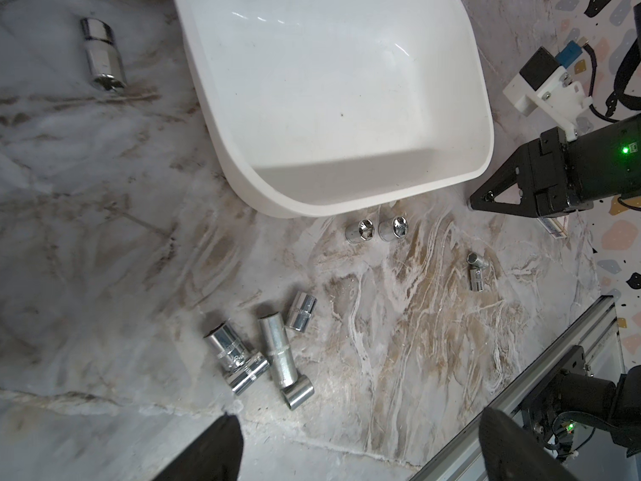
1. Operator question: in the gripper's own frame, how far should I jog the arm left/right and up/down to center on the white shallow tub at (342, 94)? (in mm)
left by 17 mm and up by 100 mm
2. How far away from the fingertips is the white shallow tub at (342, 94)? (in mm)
247 mm
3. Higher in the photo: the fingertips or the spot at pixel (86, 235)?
the spot at pixel (86, 235)
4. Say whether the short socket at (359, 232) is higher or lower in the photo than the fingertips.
higher
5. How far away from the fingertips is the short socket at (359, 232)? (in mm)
162 mm
